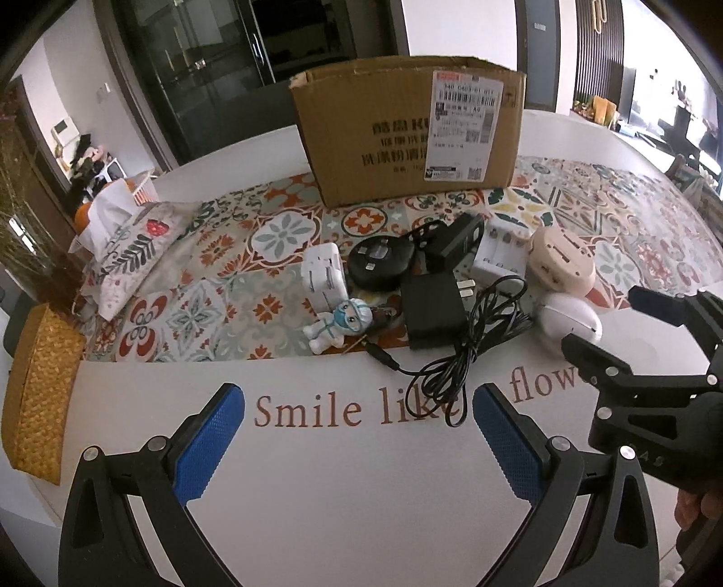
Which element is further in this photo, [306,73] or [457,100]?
[306,73]

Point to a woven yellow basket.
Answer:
(41, 389)

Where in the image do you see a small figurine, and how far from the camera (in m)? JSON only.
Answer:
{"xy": [344, 323], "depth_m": 0.197}

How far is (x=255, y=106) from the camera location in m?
0.564

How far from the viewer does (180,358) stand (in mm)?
233

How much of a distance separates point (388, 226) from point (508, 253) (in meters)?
0.125

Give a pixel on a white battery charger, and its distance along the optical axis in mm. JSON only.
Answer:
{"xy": [499, 255], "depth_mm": 227}

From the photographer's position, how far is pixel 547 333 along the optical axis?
6.65 inches

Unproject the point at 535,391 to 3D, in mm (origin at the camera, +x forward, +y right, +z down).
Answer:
(166, 128, 61)

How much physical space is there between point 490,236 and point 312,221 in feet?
0.641

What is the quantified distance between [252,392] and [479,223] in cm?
24.5

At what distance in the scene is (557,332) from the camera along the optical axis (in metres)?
0.163

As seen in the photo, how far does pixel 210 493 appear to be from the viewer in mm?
159

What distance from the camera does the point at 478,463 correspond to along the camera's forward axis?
149mm

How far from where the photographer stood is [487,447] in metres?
0.153

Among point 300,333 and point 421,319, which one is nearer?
point 421,319

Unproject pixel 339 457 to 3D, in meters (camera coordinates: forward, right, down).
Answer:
(0.167, -0.013, 0.101)

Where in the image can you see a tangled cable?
(461, 357)

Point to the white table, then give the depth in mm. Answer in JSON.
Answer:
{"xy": [362, 497], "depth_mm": 150}

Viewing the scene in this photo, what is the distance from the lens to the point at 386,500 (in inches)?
5.77

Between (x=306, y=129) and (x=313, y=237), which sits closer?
(x=306, y=129)

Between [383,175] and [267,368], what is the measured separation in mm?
227

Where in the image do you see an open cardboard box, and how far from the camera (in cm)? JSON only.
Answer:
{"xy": [407, 136], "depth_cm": 23.7}
